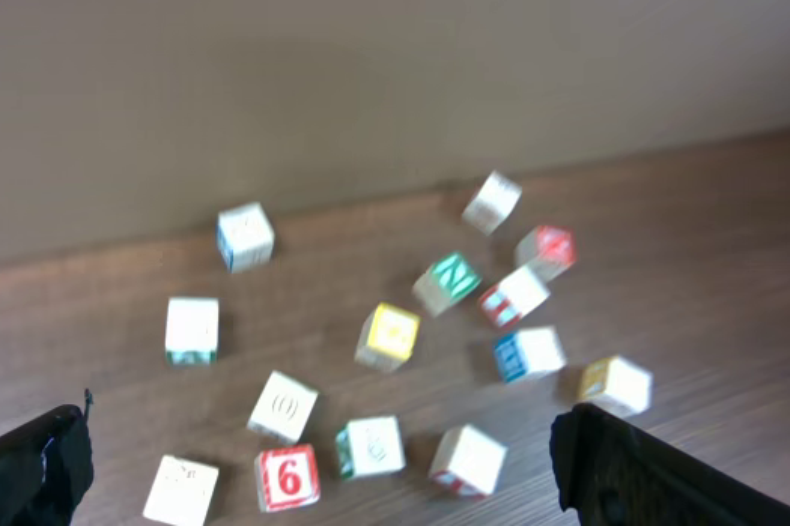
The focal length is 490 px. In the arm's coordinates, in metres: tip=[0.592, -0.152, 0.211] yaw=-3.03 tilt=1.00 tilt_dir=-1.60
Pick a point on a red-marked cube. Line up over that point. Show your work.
Red-marked cube: pixel (288, 478)
Going straight down, the gripper lands at: (244, 500)
Error right in the picture ≈ 0.020 m
Error up in the picture ≈ 0.010 m
Picture right, in the arm's axes = (cos(yaw), sin(yaw)) = (cos(-3.03), sin(-3.03)) = (-0.994, -0.111)
Picture up, in the arm's axes = (-sin(yaw), cos(yaw)) = (0.111, -0.994)
Move = error right * picture right + error up * picture up = 0.020 * (-0.994, -0.111) + 0.010 * (0.111, -0.994) = (-0.019, -0.012) m
New position = tip + move = (0.592, -0.152) + (-0.019, -0.012) = (0.573, -0.164) m
Length of the move = sqrt((-0.019)^2 + (-0.012)^2) = 0.022 m
Lined up to begin with (within 0.02 m)? 0.022 >= 0.02, so no
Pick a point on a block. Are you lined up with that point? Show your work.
Block: pixel (181, 495)
Going straight down, the gripper lands at: (244, 500)
Error right in the picture ≈ -0.034 m
Error up in the picture ≈ 0.000 m
Picture right, in the arm's axes = (cos(yaw), sin(yaw)) = (cos(-3.03), sin(-3.03)) = (-0.994, -0.111)
Picture up, in the arm's axes = (-sin(yaw), cos(yaw)) = (0.111, -0.994)
Move = error right * picture right + error up * picture up = -0.034 * (-0.994, -0.111) + 0.000 * (0.111, -0.994) = (0.034, 0.004) m
New position = tip + move = (0.592, -0.152) + (0.034, 0.004) = (0.626, -0.148) m
Length of the move = sqrt(0.034^2 + 0.004^2) = 0.034 m
Lined up (within 0.02 m)? 0.034 >= 0.02, so no
